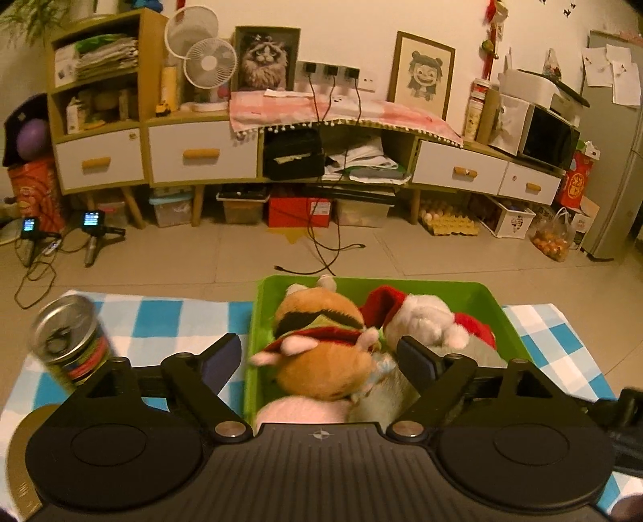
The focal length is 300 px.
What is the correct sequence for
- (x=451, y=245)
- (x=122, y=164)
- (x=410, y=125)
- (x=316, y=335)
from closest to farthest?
1. (x=316, y=335)
2. (x=122, y=164)
3. (x=410, y=125)
4. (x=451, y=245)

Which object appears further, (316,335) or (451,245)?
(451,245)

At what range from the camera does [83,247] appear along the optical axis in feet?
2.737

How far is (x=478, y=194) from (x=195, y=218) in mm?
1320

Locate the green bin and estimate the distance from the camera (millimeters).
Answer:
(488,305), 288 millimeters

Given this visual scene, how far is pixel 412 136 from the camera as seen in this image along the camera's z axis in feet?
3.086

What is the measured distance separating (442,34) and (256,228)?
3.791 feet

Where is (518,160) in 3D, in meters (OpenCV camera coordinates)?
(0.862, -0.482, 1.042)

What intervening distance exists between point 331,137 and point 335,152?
0.187ft

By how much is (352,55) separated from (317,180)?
0.561 m

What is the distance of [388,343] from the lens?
225 millimetres

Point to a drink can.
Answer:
(70, 341)

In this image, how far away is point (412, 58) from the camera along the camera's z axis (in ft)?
3.206

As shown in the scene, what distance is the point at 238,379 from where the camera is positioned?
0.251 metres

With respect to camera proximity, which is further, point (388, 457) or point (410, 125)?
point (410, 125)

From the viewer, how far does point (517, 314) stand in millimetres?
365

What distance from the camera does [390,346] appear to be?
223mm

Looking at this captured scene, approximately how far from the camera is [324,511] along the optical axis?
38mm

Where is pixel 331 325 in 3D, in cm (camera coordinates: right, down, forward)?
(0.6, 3.3, 18.1)
